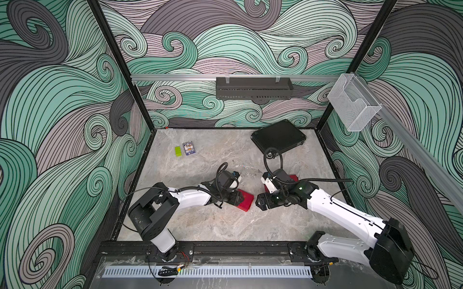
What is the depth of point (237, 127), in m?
1.281
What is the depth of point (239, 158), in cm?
107.4
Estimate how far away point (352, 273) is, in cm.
70.4
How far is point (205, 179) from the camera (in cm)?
98.3
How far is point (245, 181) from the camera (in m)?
0.973
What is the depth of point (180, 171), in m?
1.016
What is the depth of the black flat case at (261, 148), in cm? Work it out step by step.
Opposite edges: (250, 138), (272, 158)
Real size ≈ 18.7 cm
Apparent size = √((272 - 250)² + (158 - 138)²) = 30 px
Focal length ≈ 180 px
Distance = focal length · real size / apparent size = 180 · 18.7 / 30 = 112.2 cm
